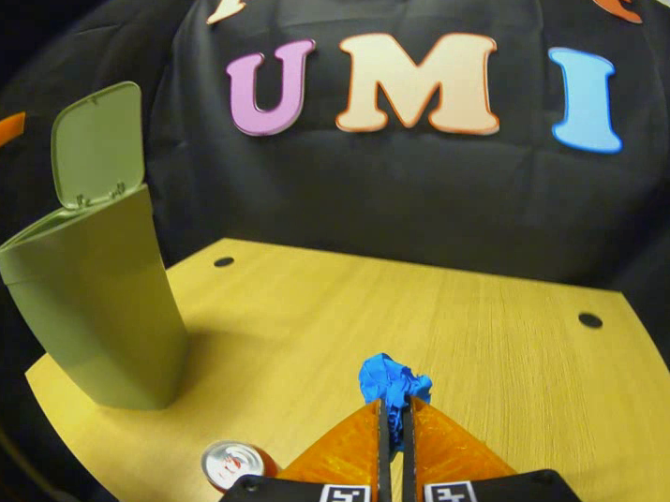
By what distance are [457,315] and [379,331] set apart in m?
0.151

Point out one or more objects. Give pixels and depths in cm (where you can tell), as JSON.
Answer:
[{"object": "red pop can", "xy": [232, 464]}, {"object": "green garbage bin", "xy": [95, 303]}, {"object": "wooden desktop", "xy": [469, 350], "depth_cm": 40.9}]

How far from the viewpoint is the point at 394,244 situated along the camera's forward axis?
0.754 meters

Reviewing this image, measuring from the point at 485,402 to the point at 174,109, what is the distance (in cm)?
120.4

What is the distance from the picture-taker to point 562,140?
1.612 ft

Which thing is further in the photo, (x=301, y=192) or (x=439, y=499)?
(x=301, y=192)

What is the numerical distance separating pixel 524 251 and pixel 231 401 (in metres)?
0.683

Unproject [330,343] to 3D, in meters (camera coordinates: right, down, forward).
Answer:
(-0.010, 0.159, 0.457)

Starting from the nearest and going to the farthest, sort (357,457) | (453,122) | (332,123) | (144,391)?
1. (357,457)
2. (144,391)
3. (453,122)
4. (332,123)

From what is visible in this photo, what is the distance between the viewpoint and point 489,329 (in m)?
0.456

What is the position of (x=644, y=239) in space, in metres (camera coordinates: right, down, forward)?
(0.737, -0.078, 0.469)

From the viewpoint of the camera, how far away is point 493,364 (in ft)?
1.220

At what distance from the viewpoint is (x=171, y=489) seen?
0.199 m

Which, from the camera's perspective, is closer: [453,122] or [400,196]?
[453,122]

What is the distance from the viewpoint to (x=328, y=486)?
0.062 meters

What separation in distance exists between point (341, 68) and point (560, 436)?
2.916 feet

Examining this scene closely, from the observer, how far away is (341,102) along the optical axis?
66.1 cm

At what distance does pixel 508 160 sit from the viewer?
563mm
